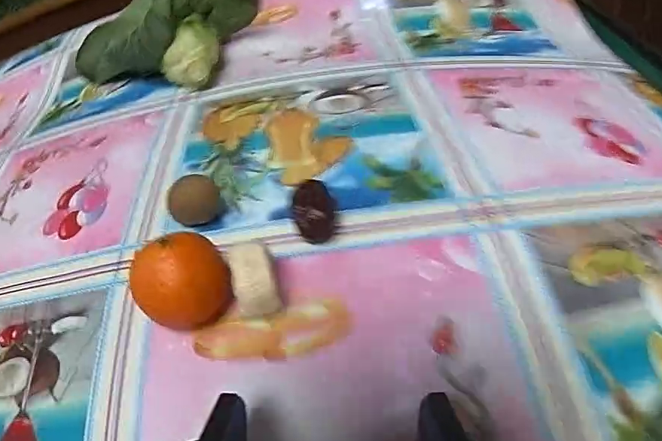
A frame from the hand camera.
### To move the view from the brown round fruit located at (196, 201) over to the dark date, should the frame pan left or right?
Right.

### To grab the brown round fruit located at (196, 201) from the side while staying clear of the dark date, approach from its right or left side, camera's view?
Left.

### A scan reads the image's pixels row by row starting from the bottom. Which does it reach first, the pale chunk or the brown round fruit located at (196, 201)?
The pale chunk.

